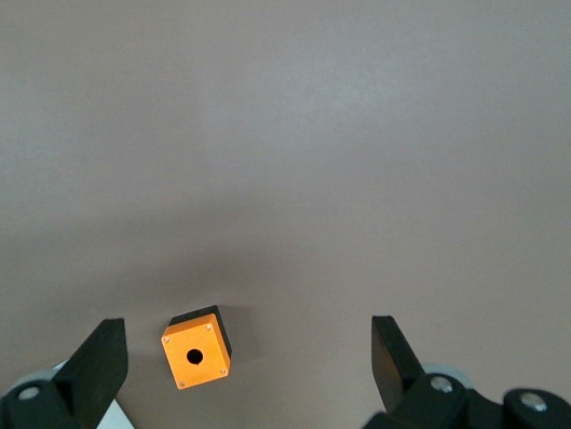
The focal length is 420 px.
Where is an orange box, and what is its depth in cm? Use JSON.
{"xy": [195, 343], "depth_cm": 55.7}
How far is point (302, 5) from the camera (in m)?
0.58
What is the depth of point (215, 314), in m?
0.59
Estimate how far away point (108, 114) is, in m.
0.59
